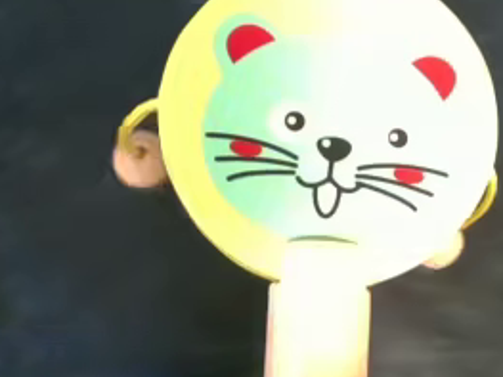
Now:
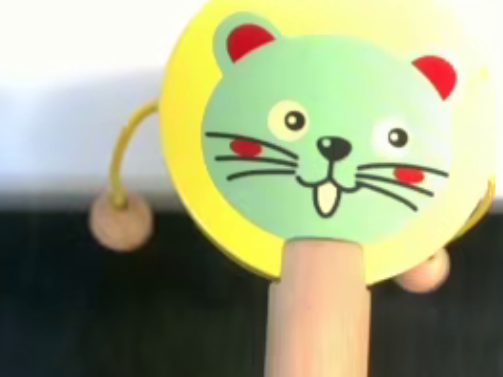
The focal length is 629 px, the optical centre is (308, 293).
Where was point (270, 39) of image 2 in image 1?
moved
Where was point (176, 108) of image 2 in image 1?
moved
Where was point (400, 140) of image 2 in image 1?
moved
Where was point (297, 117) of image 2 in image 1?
moved
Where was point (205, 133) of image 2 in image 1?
moved
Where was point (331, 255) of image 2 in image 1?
moved
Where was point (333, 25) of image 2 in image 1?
moved
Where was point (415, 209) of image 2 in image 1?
moved
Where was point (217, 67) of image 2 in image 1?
moved
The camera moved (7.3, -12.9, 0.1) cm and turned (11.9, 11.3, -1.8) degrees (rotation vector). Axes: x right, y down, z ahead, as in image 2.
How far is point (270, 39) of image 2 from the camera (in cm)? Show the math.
Same point in image 1: it moved, so can't triangulate
Estimated depth ≈ 8.7 cm
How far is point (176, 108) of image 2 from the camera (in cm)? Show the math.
Same point in image 1: it moved, so can't triangulate
Estimated depth ≈ 8.7 cm
